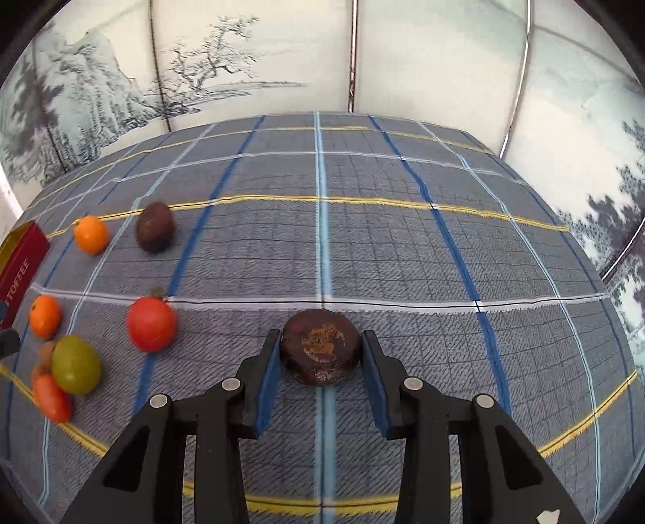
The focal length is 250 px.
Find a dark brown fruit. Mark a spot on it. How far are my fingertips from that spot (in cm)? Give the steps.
Where the fingertips would meet: at (322, 342), depth: about 12.9 cm
Dark brown fruit: at (321, 350), depth: about 10.4 cm
Ahead = object depth - fingertip depth = 10.4 - 12.9 = -2.5 cm
Right of the fingertips: about -0.1 cm
Down from the fingertips: about -0.3 cm
Distance = sqrt(ahead^2 + right^2 + down^2) = sqrt((-2.5)^2 + (-0.1)^2 + (-0.3)^2) = 2.5 cm
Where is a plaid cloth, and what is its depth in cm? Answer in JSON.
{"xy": [403, 250], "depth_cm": 17.3}
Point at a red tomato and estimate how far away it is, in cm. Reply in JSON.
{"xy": [151, 329], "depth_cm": 10.7}
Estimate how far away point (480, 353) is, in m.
0.12
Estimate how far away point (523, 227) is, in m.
0.20
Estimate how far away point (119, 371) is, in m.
0.11
